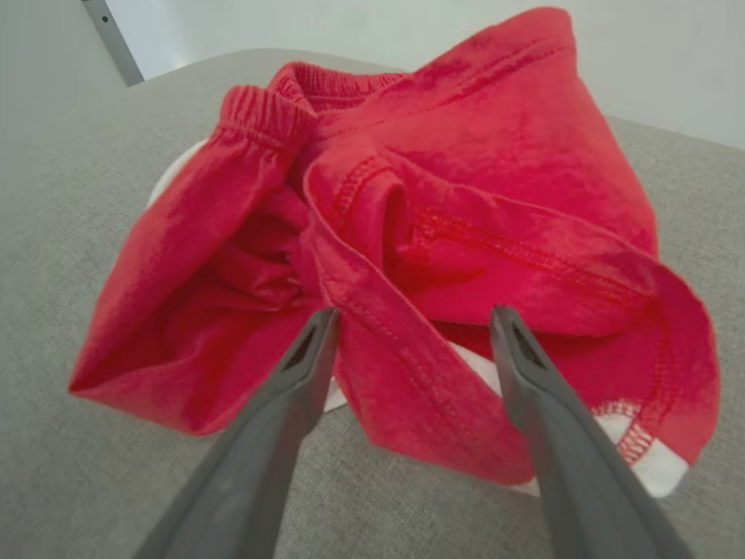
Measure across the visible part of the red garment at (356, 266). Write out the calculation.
Physical span ≈ 18.4 cm
Endpoints: (99, 297), (654, 231)
Span in pixels = sqrt((654 - 99)^2 + (297 - 231)^2) = 559 px
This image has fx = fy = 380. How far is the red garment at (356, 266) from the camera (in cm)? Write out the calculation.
Depth = focal length * physical span / span in pixels = 380 * 18.4 / 559 = 12.5 cm
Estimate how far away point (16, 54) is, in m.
0.714
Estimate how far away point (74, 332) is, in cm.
17.6
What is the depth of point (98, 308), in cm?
12.1
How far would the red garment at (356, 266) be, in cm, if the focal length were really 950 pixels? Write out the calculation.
Depth = focal length * physical span / span in pixels = 950 * 18.4 / 559 = 31.3 cm
